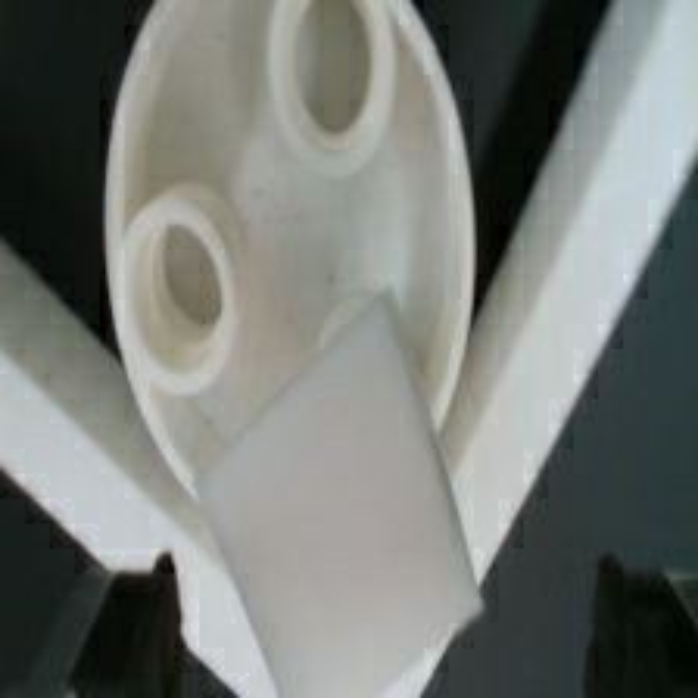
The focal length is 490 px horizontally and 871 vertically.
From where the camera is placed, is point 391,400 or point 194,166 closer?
point 391,400

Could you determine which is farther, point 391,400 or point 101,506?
point 101,506

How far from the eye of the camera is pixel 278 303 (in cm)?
15.8

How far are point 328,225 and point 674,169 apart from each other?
0.096 metres

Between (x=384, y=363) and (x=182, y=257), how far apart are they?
0.329 ft

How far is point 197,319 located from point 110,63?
0.051m

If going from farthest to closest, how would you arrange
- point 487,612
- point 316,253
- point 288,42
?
point 487,612, point 316,253, point 288,42

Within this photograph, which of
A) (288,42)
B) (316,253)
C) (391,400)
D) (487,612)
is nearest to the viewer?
(391,400)

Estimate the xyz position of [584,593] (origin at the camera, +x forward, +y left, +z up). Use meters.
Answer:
(0.192, -0.089, -0.055)

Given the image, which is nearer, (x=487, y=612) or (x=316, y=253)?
(x=316, y=253)

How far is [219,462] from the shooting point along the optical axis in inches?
3.00

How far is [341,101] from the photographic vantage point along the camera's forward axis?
0.148 metres

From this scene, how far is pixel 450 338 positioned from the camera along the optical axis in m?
0.144

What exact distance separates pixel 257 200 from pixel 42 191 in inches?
2.84

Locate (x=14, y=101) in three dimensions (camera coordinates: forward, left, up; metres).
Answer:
(0.155, 0.107, 0.043)

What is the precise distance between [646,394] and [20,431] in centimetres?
20.5

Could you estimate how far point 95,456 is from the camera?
0.147 m

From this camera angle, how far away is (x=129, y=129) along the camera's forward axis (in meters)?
0.131

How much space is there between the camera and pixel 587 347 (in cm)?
14.0

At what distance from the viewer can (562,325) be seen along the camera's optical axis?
139 millimetres

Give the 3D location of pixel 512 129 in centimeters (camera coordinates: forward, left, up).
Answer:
(15.8, -5.1, 3.9)

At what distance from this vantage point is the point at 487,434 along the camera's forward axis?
145mm
